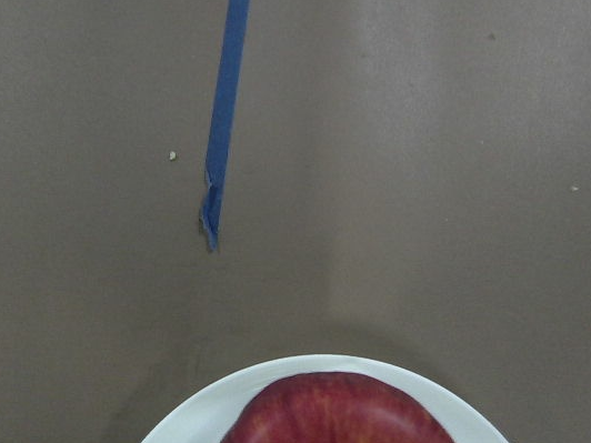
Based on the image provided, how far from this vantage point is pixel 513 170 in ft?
0.795

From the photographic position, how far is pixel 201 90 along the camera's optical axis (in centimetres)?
25.6

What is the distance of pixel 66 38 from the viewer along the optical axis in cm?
26.3

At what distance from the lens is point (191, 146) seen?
25.3 centimetres

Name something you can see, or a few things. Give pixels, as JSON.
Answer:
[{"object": "apple", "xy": [341, 439]}]

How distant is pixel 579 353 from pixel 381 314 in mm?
90

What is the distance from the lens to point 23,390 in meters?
0.240

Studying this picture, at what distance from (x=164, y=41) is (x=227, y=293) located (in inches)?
4.77

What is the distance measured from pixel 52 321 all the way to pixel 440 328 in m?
0.168

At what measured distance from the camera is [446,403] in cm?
21.6

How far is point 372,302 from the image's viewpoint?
0.780 ft

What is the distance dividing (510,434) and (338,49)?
19.0 cm

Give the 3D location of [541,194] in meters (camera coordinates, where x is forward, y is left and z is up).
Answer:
(0.240, -0.113, 0.012)

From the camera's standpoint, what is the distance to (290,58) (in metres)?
0.256

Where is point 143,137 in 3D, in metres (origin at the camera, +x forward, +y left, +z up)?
(0.255, 0.069, 0.038)
